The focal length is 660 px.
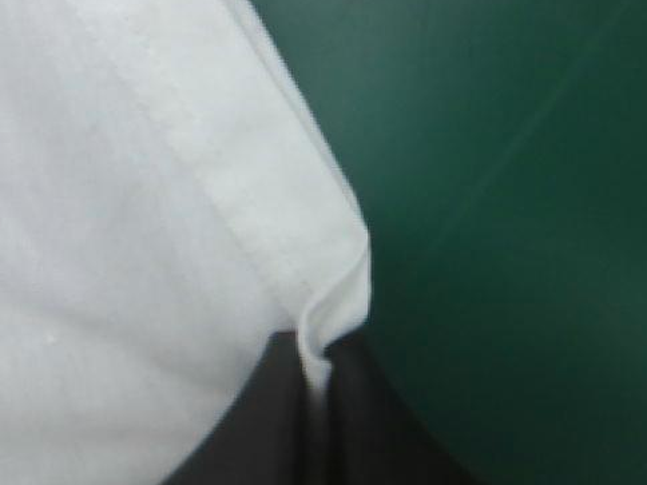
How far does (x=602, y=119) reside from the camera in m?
0.125

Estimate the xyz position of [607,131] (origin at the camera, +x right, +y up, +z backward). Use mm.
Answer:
(54, 21, -126)

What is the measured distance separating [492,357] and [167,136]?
0.251 ft

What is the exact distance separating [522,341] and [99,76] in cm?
9.5

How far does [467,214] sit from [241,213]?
42 mm

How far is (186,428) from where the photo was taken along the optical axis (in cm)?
12.8

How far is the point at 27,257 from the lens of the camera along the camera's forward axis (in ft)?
0.386

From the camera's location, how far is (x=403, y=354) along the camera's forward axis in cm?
13.1

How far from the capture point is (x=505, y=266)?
0.130 metres

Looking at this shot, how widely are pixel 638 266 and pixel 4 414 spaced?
124 millimetres

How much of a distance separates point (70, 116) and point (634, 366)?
0.121m

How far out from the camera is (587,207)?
12.9 centimetres

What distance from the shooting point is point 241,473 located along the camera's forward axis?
0.075 metres

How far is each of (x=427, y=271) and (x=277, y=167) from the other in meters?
0.035

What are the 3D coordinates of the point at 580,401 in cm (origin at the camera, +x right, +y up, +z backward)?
(5.3, -3.3, -14.1)

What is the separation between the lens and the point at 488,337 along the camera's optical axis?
133 millimetres

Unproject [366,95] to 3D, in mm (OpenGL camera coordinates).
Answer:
(8, 26, -115)

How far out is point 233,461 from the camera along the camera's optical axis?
0.078 meters
